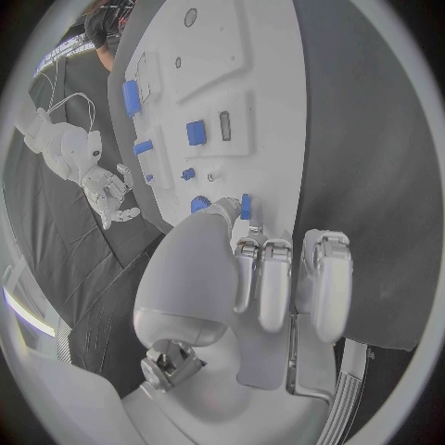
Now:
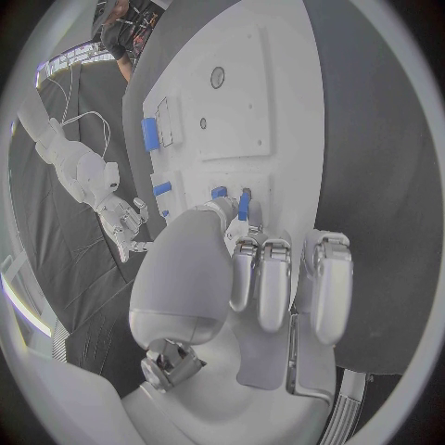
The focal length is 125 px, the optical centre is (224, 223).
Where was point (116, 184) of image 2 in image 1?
[99, 152]
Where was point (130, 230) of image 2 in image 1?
[114, 198]
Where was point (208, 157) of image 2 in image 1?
[184, 94]
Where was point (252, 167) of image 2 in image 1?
[229, 90]
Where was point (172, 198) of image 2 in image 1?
[155, 159]
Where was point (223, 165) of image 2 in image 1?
[200, 99]
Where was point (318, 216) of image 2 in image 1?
[310, 131]
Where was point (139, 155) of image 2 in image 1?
[124, 128]
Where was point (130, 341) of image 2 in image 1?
[129, 326]
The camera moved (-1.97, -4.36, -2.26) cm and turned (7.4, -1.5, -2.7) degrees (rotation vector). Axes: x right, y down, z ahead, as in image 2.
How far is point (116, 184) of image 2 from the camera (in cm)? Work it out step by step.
Match in image 1: (99, 152)
Lens distortion: too large to triangulate
Depth by eye ≈ 23.2 cm
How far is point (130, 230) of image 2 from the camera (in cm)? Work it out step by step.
Match in image 1: (114, 198)
Lens distortion: too large to triangulate
Depth by eye ≈ 26.5 cm
